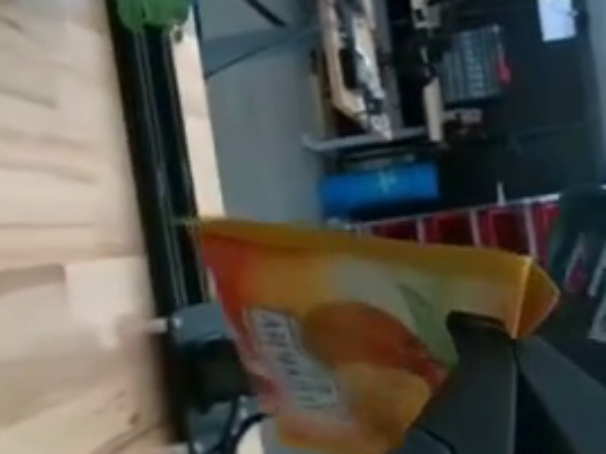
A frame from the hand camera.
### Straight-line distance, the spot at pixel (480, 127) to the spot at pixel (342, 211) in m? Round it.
1.00

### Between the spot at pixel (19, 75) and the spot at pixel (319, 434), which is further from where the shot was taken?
spot at pixel (19, 75)

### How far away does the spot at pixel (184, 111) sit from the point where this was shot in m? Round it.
0.78

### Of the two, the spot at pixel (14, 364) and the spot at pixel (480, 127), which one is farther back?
spot at pixel (480, 127)

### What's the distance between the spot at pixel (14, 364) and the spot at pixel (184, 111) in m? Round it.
0.36

